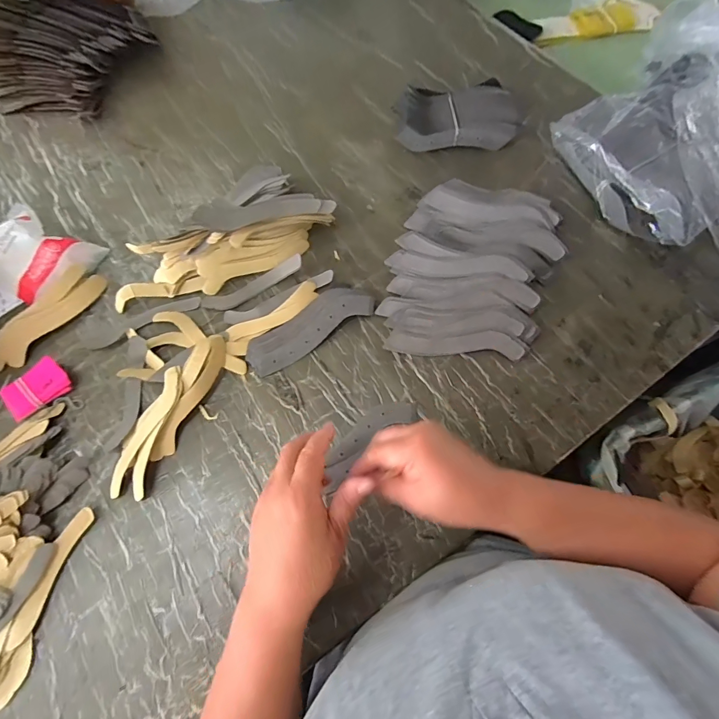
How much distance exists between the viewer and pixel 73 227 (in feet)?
1.81

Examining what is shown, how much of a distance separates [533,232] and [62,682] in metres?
0.69

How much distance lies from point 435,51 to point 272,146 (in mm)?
320

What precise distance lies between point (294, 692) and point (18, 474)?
365 millimetres

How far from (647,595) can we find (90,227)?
73.3cm

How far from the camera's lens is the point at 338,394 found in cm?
44.5

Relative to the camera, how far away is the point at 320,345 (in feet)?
1.53

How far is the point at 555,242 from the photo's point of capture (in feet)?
1.54

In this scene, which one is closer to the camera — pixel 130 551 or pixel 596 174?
pixel 130 551

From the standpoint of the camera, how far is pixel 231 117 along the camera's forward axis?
0.61 meters

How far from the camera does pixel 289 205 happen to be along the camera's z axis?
488 mm

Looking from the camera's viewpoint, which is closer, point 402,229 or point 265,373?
point 265,373

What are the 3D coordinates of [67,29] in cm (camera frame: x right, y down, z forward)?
(-47.5, -53.7, 61.8)

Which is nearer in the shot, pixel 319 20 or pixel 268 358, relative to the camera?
pixel 268 358

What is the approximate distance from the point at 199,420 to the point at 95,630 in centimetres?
22.2

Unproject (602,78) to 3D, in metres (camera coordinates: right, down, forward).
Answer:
(0.422, -0.488, 0.659)

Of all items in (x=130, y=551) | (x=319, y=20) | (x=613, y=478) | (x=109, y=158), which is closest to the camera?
(x=130, y=551)

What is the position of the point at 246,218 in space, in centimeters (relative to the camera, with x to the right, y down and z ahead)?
(-14.3, -17.8, 47.9)

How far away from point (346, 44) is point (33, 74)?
20.43 inches

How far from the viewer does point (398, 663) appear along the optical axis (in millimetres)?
243

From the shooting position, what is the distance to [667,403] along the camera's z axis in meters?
0.51

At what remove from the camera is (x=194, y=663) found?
361 millimetres

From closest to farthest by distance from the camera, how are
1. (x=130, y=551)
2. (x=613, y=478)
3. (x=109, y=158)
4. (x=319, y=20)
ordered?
1. (x=130, y=551)
2. (x=613, y=478)
3. (x=109, y=158)
4. (x=319, y=20)
